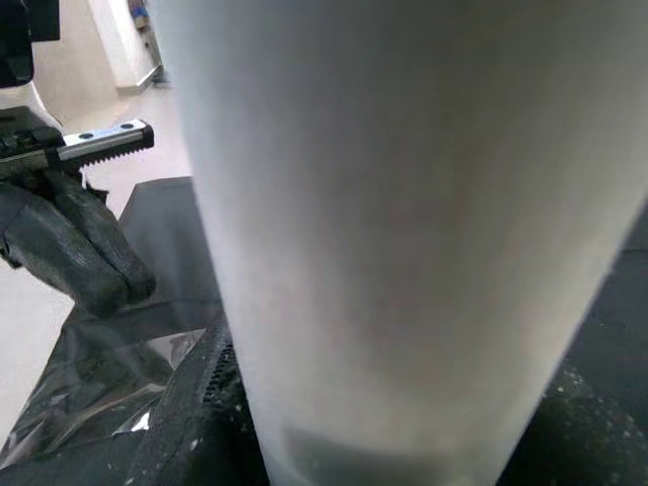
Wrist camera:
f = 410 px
**Question:** Report the depth value at the spot at (144,382).
**Answer:** 20.7 centimetres

**Question:** Please identify which of the spot at (139,355) and the spot at (575,211) is nearest the camera.
**Answer:** the spot at (575,211)

**Question:** Tell me the distance between the camera and the spot at (205,343).
**Answer:** 7.0 centimetres

**Question:** How far does the spot at (560,115) lie from the point of view of this shot?
**Answer:** 3.6 centimetres

**Question:** distance from camera to the spot at (43,244)?
**Answer:** 15.6 centimetres

